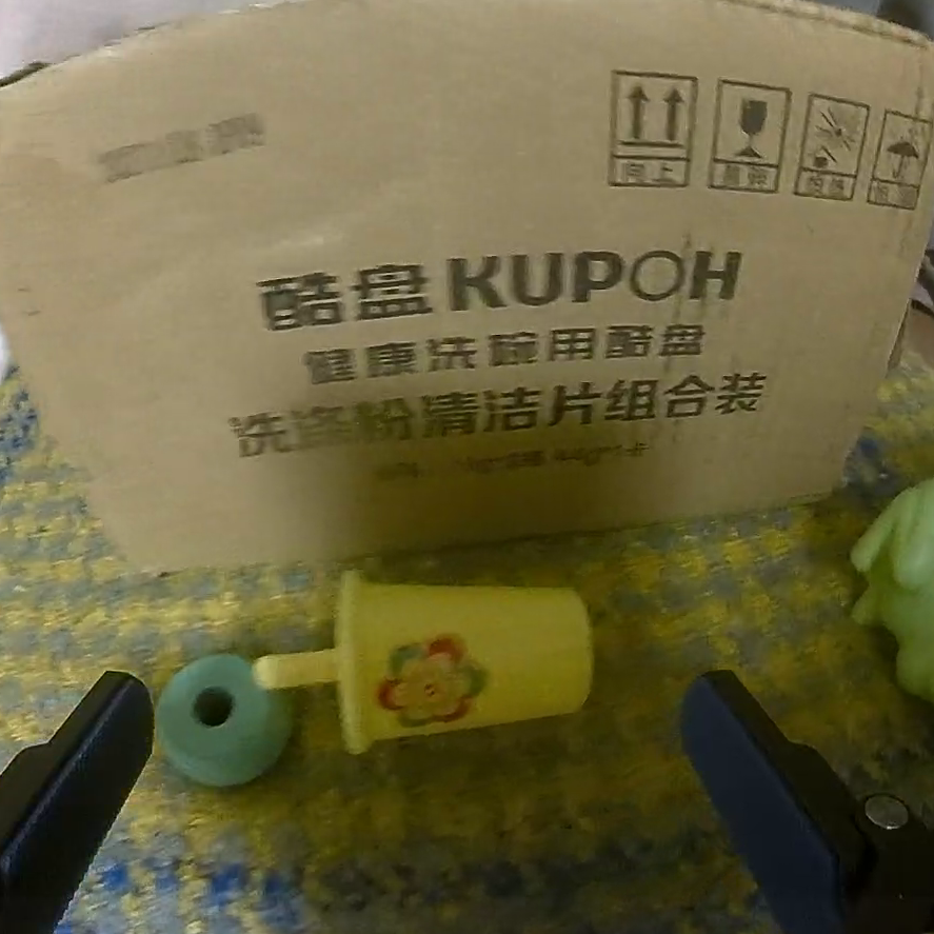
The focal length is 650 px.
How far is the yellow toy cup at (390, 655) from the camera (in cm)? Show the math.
Actual size ~ 7.5 cm
Endpoints: (257, 681), (586, 617)
Size in the image = sqrt((586 - 257)**2 + (681 - 617)**2) = 335 px
Distance = focal length * actual size / size in the image = 650 * 7.5 / 335 = 14.6 cm
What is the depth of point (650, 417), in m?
0.156
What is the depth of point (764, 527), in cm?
18.8
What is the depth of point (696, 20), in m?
0.086
